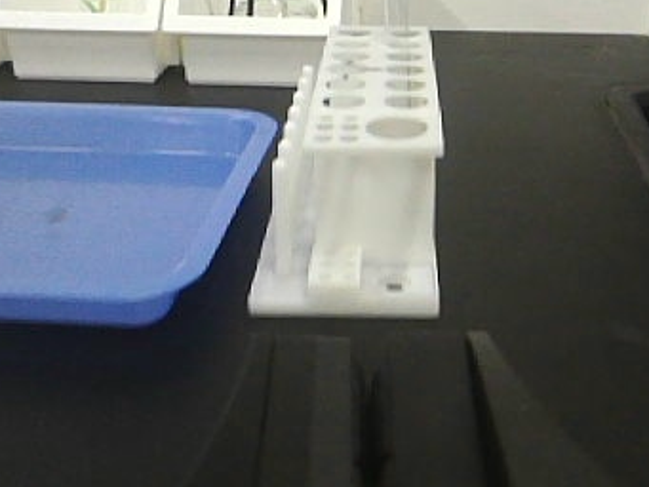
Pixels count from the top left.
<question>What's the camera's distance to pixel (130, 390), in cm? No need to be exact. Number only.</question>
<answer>44</answer>
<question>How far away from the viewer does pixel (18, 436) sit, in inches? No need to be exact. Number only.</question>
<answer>16</answer>
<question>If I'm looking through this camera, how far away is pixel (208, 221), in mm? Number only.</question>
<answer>519</answer>
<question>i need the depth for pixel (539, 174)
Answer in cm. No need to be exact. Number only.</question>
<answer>65</answer>
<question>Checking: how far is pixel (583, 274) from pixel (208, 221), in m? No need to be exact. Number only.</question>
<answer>0.21</answer>
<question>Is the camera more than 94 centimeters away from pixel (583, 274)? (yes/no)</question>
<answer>No.</answer>
